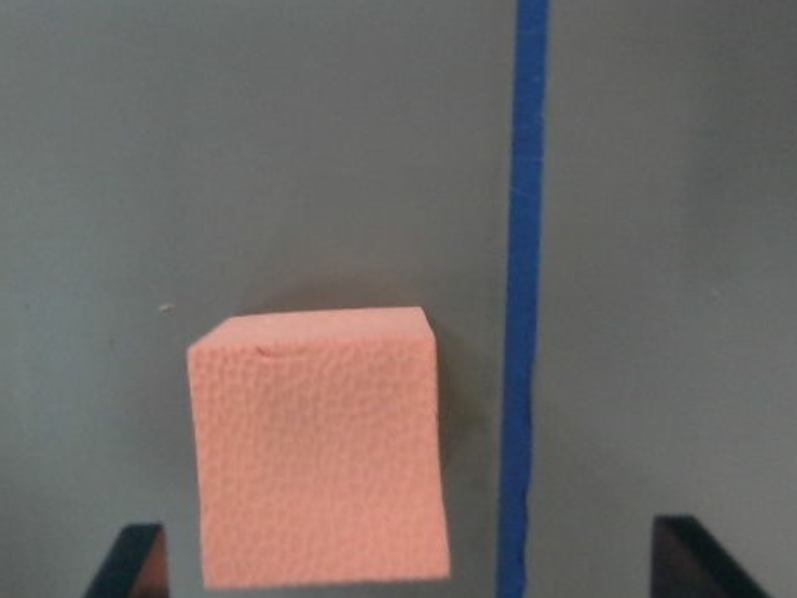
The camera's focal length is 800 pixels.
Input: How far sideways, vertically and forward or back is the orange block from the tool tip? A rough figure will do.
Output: Left by 2cm, up by 2cm, forward by 3cm
